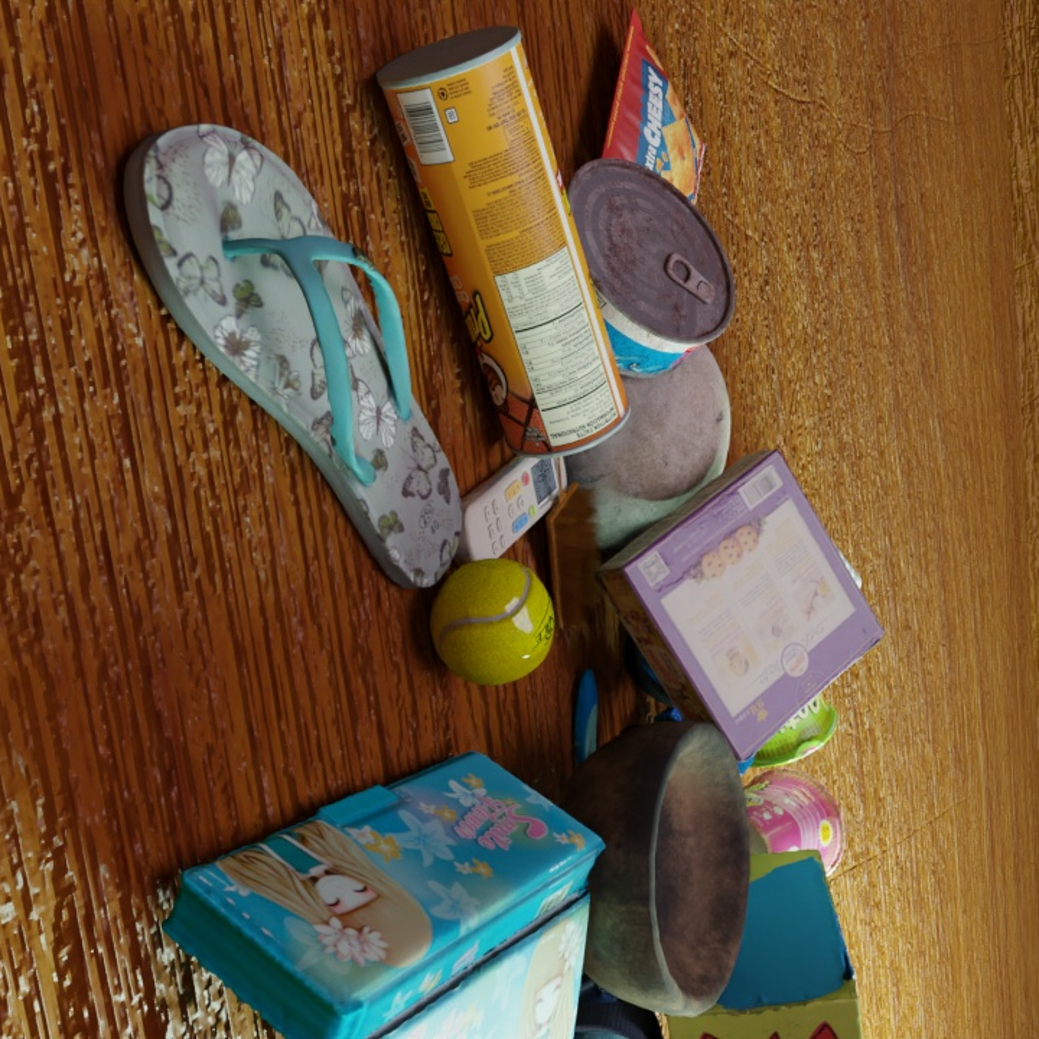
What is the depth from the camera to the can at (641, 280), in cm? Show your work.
Edges: (608, 158), (671, 369)
Physical span across the line of sight: about 13.5 cm
Span in the image = sqrt((671 - 608)^2 + (369 - 158)^2) = 220 px
Focal length: about 1320 px
Depth = focal length * physical span / span in the image = 1320 * 13.5 / 220 = 81.0 cm
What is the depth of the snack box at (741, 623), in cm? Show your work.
Edges: (677, 511), (817, 696)
Physical span across the line of sight: about 14.7 cm
Span in the image = sqrt((817 - 677)^2 + (696 - 511)^2) = 232 px
Depth = focal length * physical span / span in the image = 1320 * 14.7 / 232 = 83.6 cm
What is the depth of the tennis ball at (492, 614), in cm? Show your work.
Edges: (492, 559), (492, 686)
Physical span across the line of sight: about 6.6 cm
Span in the image = 686 - 559 = 127 px
Depth = focal length * physical span / span in the image = 1320 * 6.6 / 127 = 68.6 cm
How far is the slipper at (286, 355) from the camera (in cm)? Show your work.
Edges: (143, 139), (461, 534)
Physical span across the line of sight: about 23.0 cm
Span in the image = sqrt((461 - 143)^2 + (534 - 139)^2) = 507 px
Depth = focal length * physical span / span in the image = 1320 * 23.0 / 507 = 59.9 cm
